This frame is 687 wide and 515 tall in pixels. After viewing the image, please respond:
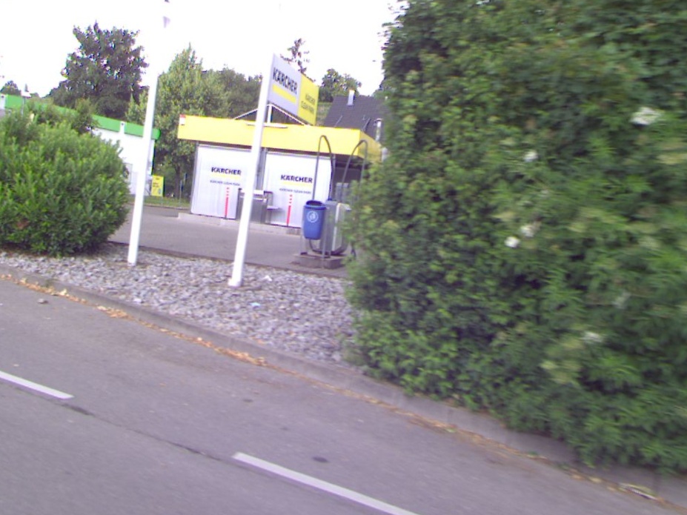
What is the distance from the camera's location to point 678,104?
192 inches

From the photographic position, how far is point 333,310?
9.71 metres

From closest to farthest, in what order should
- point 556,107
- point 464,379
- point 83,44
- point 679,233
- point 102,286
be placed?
point 679,233 < point 556,107 < point 464,379 < point 102,286 < point 83,44

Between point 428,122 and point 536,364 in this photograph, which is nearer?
point 536,364

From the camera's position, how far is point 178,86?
157 feet

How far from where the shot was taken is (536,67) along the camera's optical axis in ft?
17.9

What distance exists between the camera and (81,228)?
1130 centimetres

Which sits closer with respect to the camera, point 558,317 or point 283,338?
point 558,317

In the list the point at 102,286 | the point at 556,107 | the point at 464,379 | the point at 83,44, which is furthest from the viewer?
the point at 83,44

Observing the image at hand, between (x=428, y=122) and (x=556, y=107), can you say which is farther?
(x=428, y=122)

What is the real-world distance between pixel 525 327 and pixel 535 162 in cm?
122

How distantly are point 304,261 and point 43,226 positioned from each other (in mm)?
5089

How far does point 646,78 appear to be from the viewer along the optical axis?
191 inches

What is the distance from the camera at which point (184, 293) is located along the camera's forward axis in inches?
389

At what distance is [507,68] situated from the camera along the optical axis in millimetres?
5546

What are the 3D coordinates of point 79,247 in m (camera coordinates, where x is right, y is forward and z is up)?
(-4.32, 11.58, 0.15)

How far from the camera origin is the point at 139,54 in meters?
55.5

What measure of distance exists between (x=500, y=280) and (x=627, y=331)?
3.83 feet

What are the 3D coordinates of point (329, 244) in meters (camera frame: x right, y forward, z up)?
(-0.33, 15.00, 0.25)

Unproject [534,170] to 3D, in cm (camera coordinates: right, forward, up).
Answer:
(136, 546, 61)

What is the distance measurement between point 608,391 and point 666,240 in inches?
55.0

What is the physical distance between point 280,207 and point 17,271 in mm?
14949

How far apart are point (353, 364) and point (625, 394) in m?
2.57
